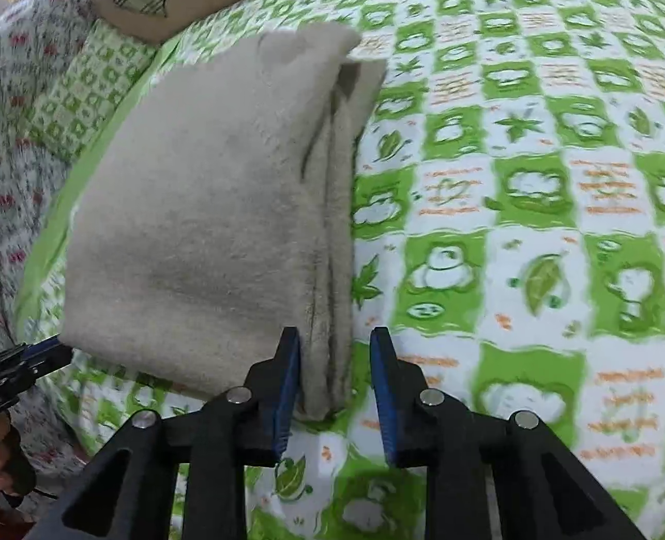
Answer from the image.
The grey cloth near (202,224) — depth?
Roughly 14.0 cm

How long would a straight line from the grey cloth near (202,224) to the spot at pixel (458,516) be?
Roughly 14.5 cm

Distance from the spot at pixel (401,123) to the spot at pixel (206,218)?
Roughly 13.0 cm

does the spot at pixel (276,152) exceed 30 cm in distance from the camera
No

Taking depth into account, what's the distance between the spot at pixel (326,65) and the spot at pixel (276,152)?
Roughly 7.5 cm

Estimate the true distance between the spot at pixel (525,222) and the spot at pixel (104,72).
Roughly 78.4 cm

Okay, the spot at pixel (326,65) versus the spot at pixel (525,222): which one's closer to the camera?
The spot at pixel (525,222)

